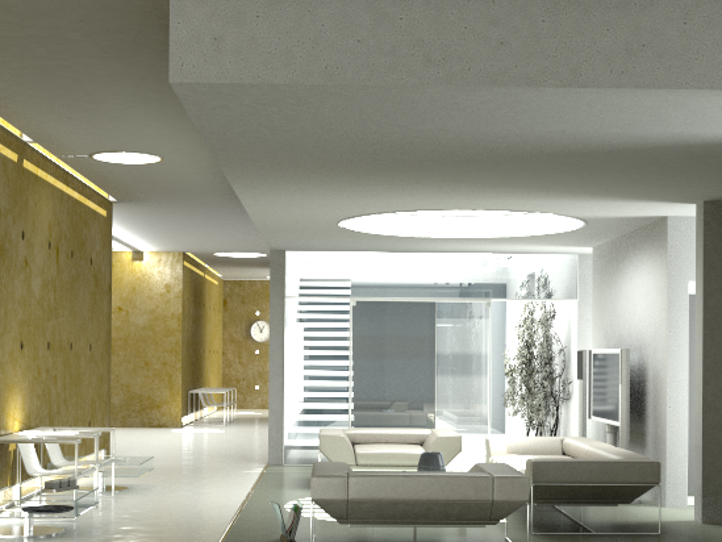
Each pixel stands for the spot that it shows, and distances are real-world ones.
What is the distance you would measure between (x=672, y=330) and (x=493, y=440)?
2.06 metres

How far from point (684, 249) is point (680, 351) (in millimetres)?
953

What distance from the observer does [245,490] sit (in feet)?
38.6

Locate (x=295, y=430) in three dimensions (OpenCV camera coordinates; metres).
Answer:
(-0.83, 2.01, 14.59)

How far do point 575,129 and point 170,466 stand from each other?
8823 mm

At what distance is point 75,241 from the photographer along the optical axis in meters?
12.8

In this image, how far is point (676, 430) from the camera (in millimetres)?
10722

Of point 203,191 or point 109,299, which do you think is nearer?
point 203,191

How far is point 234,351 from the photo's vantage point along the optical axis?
29661 millimetres

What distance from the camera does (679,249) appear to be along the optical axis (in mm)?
10846

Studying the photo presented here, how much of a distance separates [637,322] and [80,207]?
620cm

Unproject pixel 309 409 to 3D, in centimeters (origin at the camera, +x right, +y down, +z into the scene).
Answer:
(-65, 175, 1462)

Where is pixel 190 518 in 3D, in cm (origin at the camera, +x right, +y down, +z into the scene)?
(-143, 207, 965)

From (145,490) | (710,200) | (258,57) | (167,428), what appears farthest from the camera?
(167,428)

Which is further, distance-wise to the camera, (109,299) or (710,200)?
(109,299)

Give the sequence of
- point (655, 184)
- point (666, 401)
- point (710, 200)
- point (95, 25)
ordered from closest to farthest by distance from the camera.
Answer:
point (95, 25), point (655, 184), point (710, 200), point (666, 401)

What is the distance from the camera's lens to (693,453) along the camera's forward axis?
1088cm

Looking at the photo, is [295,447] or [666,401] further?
[295,447]

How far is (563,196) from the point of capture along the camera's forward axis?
9.64 meters

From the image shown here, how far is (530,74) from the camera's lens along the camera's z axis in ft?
19.0

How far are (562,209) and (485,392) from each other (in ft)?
15.2

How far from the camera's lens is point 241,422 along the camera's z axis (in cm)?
2349

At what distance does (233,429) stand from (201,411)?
4.14 m
